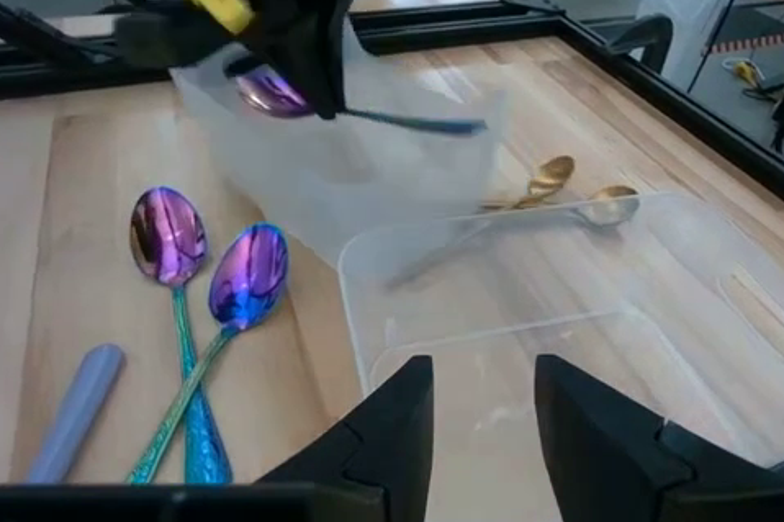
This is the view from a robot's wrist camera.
How far to go forward till I'm level with the lavender-handled utensil @ column 265, row 90, in mm?
278 millimeters

Robot, is the pale lavender handle under 400 millimeters from your finger tips?
yes

Gripper needs to go left or right to reach the lavender-handled utensil @ column 265, row 90?
left

Relative to my fingertips, how far to the side is the lavender utensil @ column 246, row 287, in mm?
left: 118 millimeters

How much approach distance remains between the fingertips and the lavender utensil @ column 246, row 287, in mm?
177 millimeters

Given the wrist camera frame, should the end effector be moved up or down to point directly at the lavender-handled utensil @ column 265, row 90?
up

